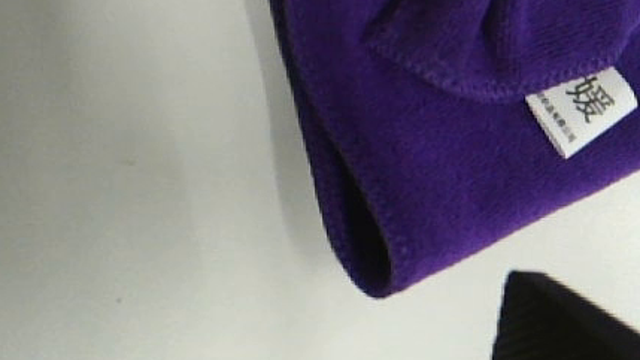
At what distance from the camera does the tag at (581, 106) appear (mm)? 221
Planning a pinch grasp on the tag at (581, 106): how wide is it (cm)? 2.0
